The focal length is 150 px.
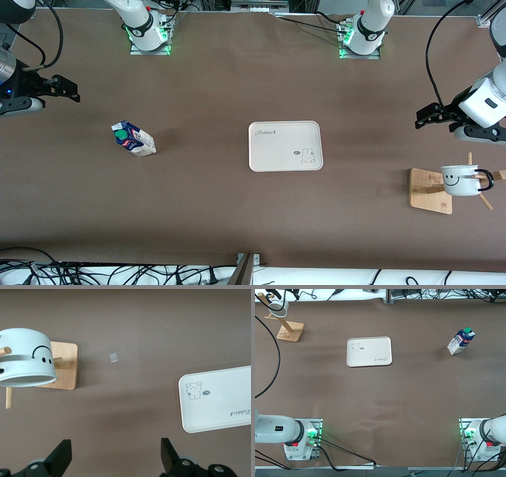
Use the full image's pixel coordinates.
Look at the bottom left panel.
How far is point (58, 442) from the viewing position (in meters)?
0.559

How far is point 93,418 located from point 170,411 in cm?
28.4

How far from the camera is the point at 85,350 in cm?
52.8

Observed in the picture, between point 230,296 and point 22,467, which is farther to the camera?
point 22,467

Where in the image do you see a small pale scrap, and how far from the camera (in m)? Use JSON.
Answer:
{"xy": [112, 357], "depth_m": 0.533}

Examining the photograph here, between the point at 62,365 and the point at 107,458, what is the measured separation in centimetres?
38.0

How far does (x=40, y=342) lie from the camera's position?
27.2cm

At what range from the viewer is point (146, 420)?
0.558m

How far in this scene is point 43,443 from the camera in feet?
1.831

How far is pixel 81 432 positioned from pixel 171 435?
1.095ft

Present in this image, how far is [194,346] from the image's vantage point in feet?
1.756

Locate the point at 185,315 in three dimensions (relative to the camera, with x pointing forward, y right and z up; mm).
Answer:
(524, 206, 240)

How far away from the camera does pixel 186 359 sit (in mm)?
539

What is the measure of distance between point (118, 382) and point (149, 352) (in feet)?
0.493

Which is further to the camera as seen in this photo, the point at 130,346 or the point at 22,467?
the point at 22,467

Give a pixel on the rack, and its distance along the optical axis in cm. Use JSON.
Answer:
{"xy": [67, 373], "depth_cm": 52.6}

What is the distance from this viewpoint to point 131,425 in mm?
559

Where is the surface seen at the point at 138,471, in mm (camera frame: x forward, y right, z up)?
(578, 43, -333)

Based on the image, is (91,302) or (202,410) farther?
(202,410)
